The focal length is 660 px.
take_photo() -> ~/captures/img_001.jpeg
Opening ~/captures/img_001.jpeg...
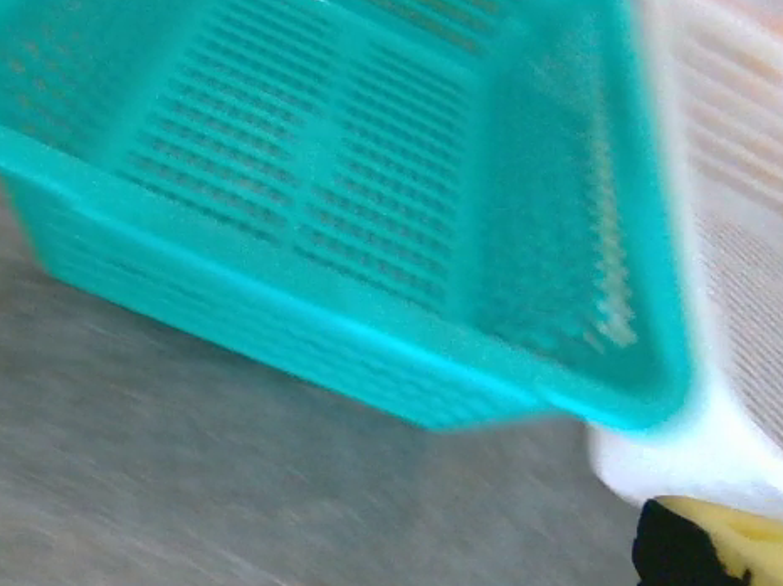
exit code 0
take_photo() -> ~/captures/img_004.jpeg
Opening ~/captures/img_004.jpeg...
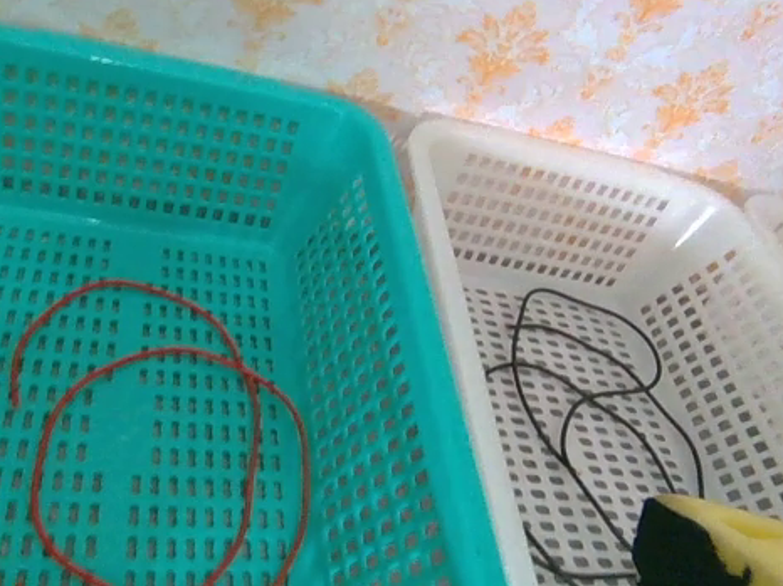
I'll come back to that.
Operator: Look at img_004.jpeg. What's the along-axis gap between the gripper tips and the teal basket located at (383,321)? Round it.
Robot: Approximately 0.22 meters.
